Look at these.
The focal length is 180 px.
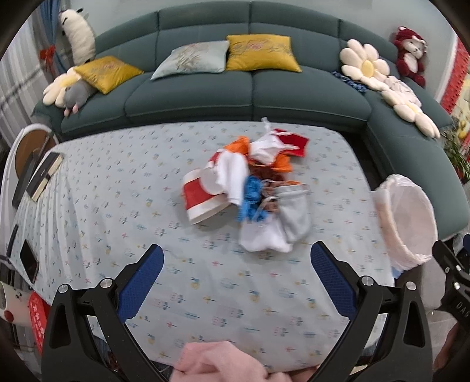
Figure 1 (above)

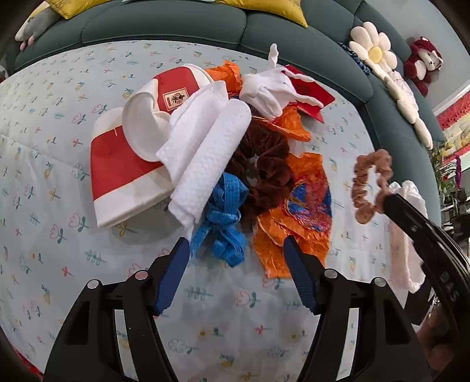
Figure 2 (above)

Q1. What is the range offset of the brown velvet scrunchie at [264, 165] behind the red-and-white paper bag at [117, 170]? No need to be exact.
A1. 3 cm.

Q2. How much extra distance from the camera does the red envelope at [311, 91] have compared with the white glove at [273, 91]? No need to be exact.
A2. 3 cm.

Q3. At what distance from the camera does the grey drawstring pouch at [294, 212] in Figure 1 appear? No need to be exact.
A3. 29 cm.

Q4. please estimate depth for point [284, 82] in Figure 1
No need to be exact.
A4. 78 cm.

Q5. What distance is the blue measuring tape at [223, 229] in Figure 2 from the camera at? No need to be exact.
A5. 14 cm.

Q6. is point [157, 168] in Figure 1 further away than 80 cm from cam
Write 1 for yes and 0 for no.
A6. 0

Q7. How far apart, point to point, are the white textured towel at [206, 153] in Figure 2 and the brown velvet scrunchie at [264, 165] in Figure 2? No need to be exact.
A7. 5 cm.

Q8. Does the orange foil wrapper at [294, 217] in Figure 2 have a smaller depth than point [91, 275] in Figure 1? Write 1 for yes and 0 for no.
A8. 1

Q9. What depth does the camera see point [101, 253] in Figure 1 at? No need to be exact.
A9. 28 cm.

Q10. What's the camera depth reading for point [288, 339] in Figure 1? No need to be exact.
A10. 20 cm.

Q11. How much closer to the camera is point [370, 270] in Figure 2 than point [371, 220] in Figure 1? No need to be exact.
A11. 12 cm.

